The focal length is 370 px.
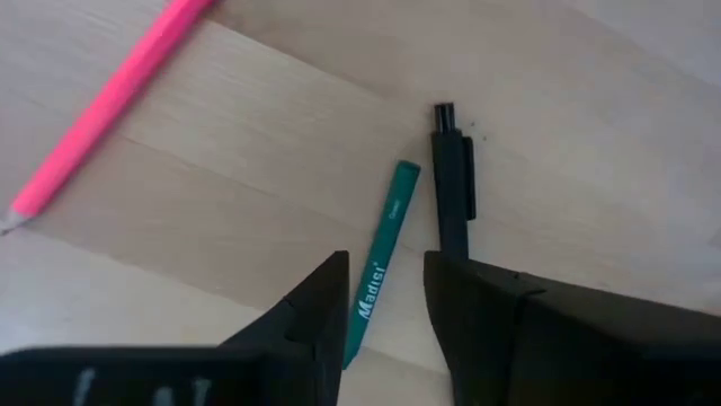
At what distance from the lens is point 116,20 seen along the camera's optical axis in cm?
11.7

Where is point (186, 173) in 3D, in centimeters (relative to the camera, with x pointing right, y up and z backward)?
(-6.3, 1.1, -13.3)

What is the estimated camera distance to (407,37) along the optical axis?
120 millimetres

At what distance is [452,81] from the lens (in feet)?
0.408

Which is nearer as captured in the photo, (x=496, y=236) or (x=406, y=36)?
(x=406, y=36)

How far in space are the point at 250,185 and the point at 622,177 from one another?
139 millimetres

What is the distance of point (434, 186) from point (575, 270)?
7.0 centimetres

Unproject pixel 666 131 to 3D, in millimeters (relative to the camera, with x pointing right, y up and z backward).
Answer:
(111, 26, -131)

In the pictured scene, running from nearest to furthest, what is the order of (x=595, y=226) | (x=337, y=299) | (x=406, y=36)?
(x=337, y=299) < (x=406, y=36) < (x=595, y=226)

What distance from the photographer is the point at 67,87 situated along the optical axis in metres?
0.123

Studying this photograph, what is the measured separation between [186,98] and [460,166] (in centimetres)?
9.8

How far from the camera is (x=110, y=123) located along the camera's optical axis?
0.127m

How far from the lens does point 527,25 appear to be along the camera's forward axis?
11.9 cm

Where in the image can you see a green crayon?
(376, 277)

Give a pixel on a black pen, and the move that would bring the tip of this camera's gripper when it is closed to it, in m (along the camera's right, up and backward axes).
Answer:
(454,181), offset (0.024, 0.027, -0.022)

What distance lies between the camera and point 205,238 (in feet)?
0.464

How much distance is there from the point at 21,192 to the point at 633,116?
0.222 meters

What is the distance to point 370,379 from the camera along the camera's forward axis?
16.5 cm

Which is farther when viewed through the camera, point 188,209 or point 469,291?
point 188,209
